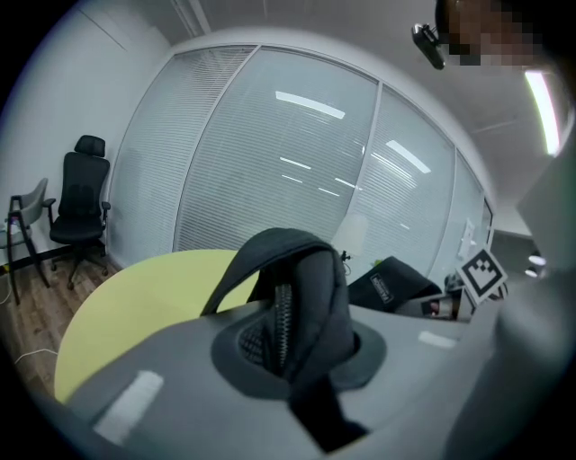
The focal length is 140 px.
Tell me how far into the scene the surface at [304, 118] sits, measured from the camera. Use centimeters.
approx. 74.8 centimetres
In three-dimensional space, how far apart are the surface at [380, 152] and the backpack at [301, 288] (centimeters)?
approx. 113.3 centimetres
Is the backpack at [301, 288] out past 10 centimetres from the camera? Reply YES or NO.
NO
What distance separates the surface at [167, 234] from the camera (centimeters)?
approx. 79.0 centimetres
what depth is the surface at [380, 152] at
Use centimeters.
approx. 79.5 centimetres
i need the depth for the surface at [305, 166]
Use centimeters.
approx. 79.1 centimetres
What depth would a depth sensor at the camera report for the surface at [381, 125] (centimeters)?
approx. 76.8 centimetres
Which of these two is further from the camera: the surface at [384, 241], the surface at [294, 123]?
the surface at [384, 241]
